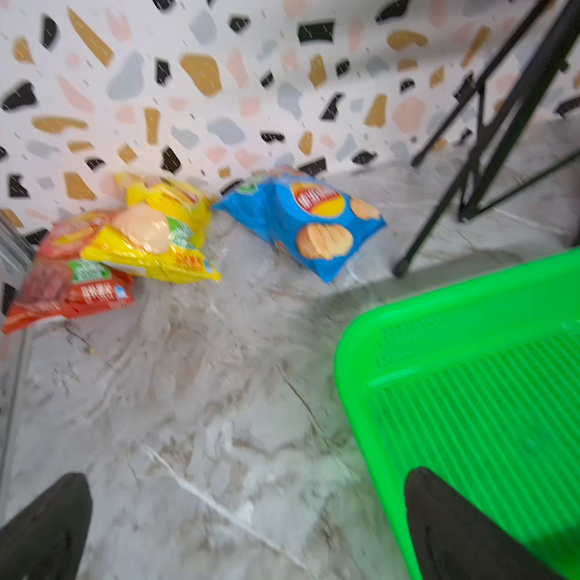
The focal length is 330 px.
Question: Is more or less of the green basket located at [533, 379] found on the photo's left half than on its right half?
A: more
B: less
Answer: B

Question: For someone facing the lens head-on, which arm, right or left, could reach the red bag located at [73, 286] without crossing their body?
A: left
B: right
Answer: B

